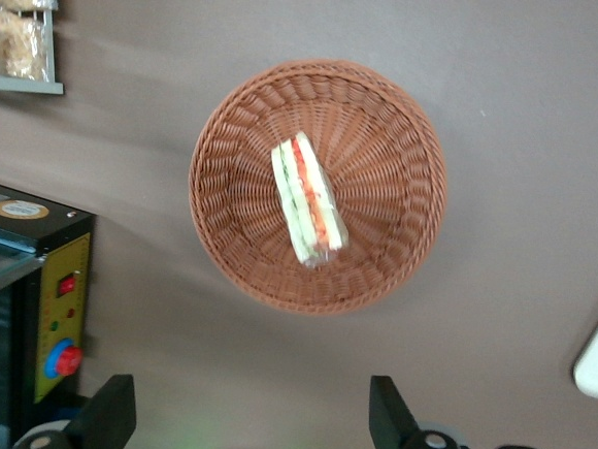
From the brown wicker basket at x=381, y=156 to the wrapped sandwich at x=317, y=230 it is 5 in.
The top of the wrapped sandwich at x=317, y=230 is 5 in above the table.
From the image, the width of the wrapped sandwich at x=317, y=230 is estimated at 2 in.
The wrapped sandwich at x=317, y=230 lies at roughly 16 in from the camera.
